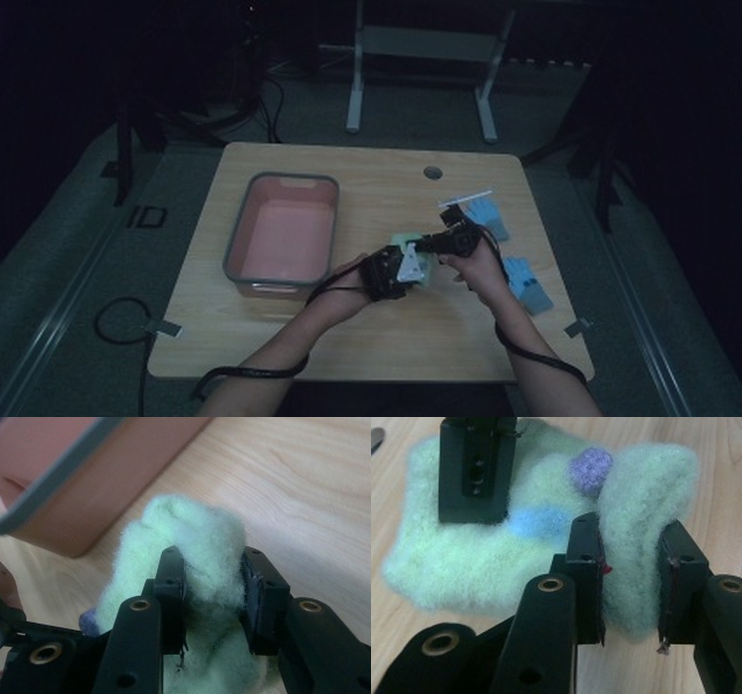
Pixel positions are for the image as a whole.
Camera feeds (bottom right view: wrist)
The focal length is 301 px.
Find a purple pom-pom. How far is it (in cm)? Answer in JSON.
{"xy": [592, 468], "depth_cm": 9.5}
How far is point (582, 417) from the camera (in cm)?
25.6
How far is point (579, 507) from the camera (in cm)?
9.7
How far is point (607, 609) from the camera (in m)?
0.083
